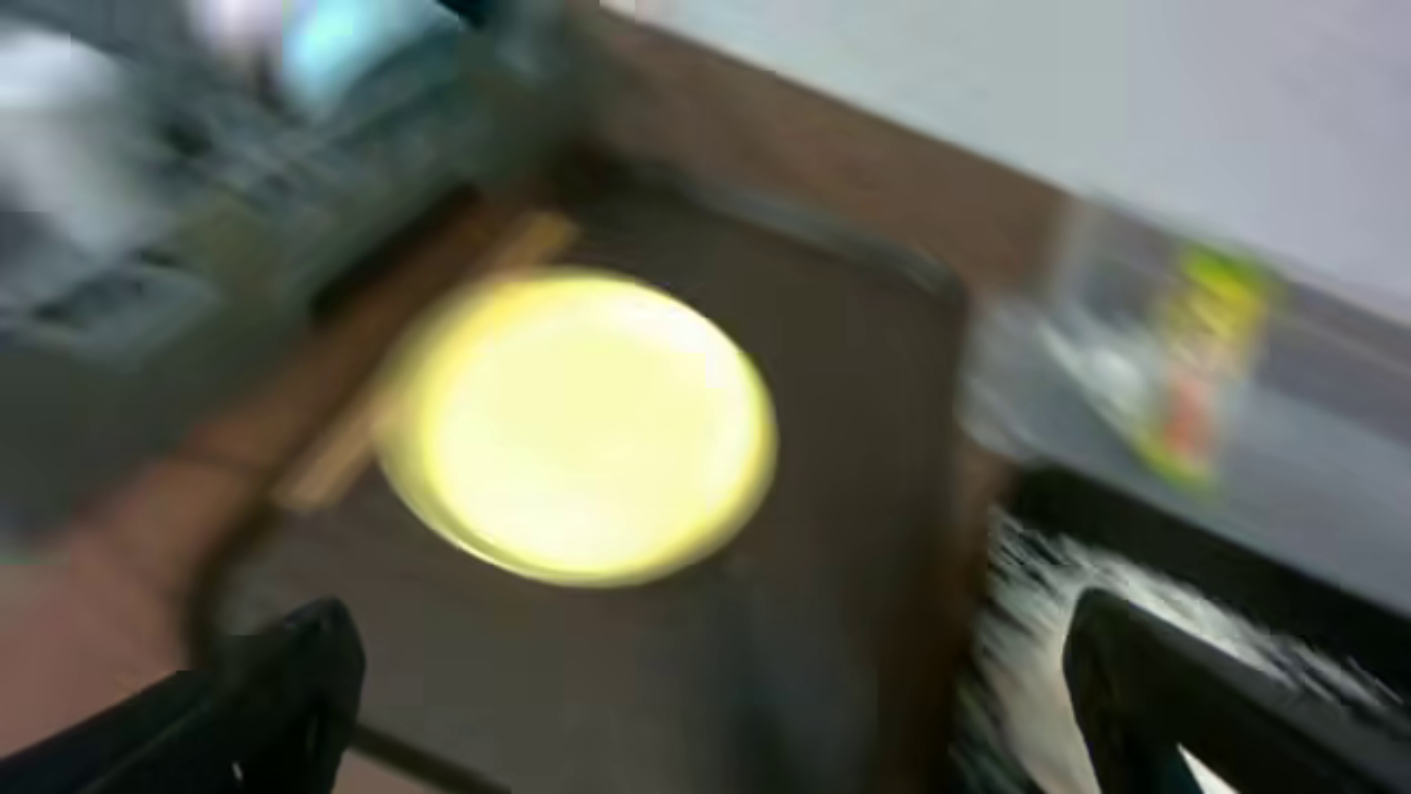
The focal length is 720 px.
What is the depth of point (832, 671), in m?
0.316
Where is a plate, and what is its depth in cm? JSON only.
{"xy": [578, 420], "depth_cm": 38.0}
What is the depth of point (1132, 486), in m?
0.391
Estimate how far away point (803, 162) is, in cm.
57.1
